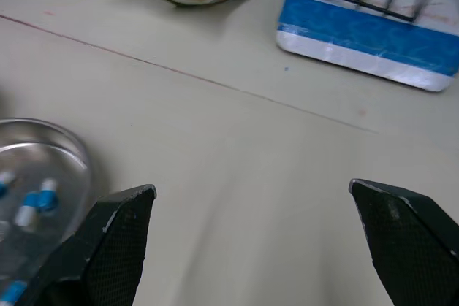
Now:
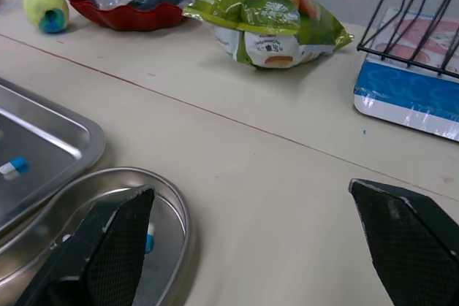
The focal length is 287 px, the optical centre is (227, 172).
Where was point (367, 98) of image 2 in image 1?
[289, 34]
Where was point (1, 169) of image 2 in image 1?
out of view
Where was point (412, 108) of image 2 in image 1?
[332, 43]
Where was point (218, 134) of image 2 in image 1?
[131, 77]
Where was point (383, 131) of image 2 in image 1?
[305, 68]
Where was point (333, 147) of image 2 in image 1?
[255, 85]
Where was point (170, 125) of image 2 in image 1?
[75, 70]
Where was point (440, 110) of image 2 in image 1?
[357, 44]
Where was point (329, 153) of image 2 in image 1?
[250, 92]
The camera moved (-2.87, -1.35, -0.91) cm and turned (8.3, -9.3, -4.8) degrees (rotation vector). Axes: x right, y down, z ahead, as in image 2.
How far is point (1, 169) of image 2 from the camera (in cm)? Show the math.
Same point in image 1: out of view, so can't triangulate
Depth ≈ 24.4 cm
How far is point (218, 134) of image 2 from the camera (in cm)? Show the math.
Same point in image 1: (131, 77)
Lens distortion: small
Corrected for the turn = (131, 77) rotated by (-8.3, 9.3, 4.8) degrees = (189, 119)
Disparity in x = 189 - 218 = -29 px
Pixels from centre = 189 - 227 = -38 px
Depth = (focal length × move right - pixels from centre × move ahead) / disparity = (287 × (-2.87) - (-38) × (-0.91)) / (-29) = (-823.69 - 34.58) / (-29) = -858.27 / (-29) = 29.6 cm
